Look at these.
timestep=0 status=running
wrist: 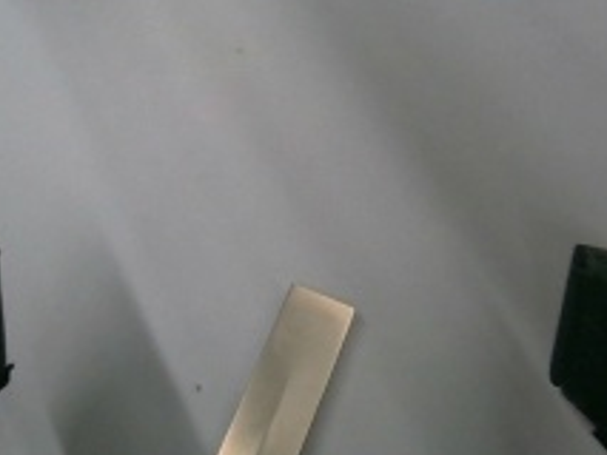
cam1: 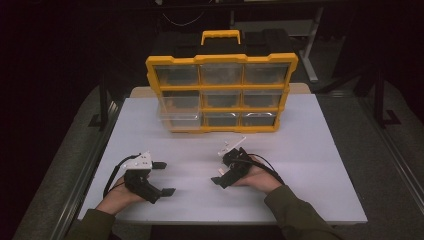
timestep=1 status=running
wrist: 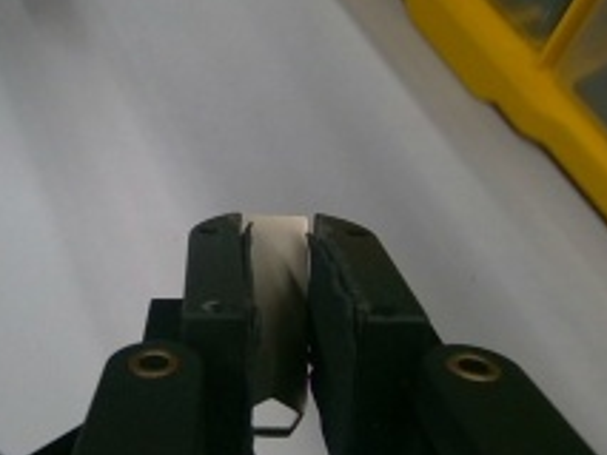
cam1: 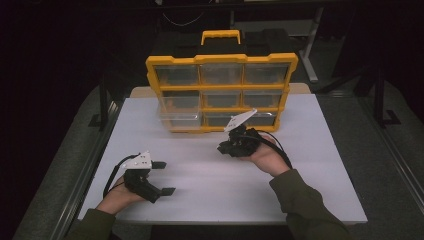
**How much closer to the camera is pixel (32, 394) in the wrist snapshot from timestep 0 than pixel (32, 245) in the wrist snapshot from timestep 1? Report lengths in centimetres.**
10.8 cm

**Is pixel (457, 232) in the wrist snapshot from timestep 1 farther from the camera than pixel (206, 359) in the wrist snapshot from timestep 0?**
yep

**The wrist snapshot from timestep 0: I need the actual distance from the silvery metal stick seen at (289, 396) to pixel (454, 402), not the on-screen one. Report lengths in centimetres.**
2.8 cm

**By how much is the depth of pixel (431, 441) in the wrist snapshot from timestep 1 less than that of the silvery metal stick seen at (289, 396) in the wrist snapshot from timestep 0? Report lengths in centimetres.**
4.1 cm

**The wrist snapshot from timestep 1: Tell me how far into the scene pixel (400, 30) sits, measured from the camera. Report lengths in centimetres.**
27.6 cm

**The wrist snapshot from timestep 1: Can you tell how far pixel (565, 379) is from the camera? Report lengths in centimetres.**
21.1 cm

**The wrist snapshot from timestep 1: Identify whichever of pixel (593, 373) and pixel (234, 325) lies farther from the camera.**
pixel (593, 373)

